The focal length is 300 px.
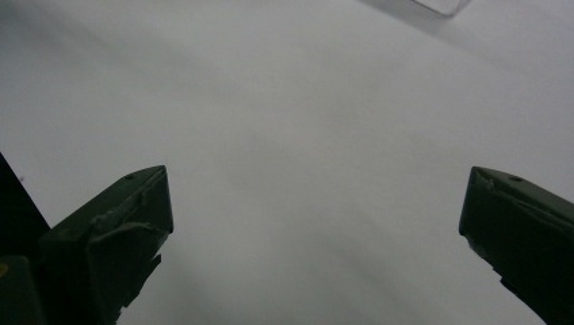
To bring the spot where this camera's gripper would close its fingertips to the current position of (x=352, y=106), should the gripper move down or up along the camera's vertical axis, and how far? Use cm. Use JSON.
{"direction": "up", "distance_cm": 4.4}

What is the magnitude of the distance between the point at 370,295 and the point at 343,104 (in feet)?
0.39

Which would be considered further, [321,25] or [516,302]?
[321,25]

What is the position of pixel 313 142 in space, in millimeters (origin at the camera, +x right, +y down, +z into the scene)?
(17, -12, 190)

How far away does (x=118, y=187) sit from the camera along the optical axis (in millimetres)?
75

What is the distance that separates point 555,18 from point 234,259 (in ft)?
0.90

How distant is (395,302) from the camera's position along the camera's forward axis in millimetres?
152

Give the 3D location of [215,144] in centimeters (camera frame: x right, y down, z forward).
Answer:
(-4.7, -1.2, 19.8)

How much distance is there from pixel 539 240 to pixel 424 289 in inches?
4.02

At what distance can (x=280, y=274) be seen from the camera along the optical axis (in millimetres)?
163

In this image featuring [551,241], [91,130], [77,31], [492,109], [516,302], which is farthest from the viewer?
[77,31]

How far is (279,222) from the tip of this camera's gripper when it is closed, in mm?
69

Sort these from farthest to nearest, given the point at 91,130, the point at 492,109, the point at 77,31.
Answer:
1. the point at 77,31
2. the point at 91,130
3. the point at 492,109

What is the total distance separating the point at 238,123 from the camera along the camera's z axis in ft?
0.66

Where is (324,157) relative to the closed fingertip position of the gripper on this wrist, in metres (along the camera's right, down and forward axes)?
(0.015, -0.009, 0.073)

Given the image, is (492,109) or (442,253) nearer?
(442,253)

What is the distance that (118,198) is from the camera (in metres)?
0.07

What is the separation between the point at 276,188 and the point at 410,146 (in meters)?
0.09

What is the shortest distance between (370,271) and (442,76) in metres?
0.14

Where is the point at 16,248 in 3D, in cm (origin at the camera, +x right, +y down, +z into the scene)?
(-17.5, 5.6, 19.0)

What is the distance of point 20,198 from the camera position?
20.1 centimetres

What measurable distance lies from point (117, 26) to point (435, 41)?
0.26 m

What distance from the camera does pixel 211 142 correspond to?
0.20m

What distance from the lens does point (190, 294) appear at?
0.536 ft

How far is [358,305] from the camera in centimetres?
15.3

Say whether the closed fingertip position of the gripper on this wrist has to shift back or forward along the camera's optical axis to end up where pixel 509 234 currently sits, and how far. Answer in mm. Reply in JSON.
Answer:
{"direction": "back", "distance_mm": 41}

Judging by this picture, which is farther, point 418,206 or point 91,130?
point 91,130
